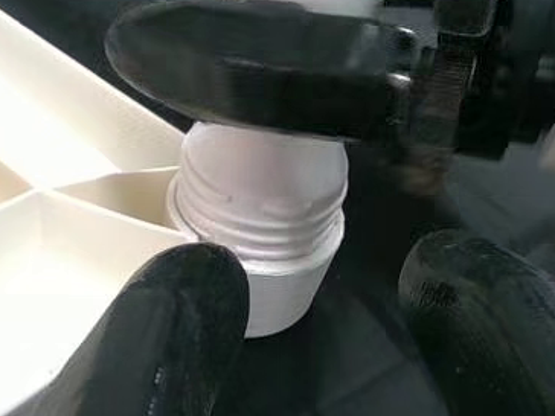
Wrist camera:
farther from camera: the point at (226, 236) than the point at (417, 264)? Yes.
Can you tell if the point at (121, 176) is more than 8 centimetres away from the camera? Yes.
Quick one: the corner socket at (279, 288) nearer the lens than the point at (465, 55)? No.
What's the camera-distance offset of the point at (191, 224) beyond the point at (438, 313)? 8.7 centimetres.
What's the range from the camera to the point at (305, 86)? 11.1 centimetres.
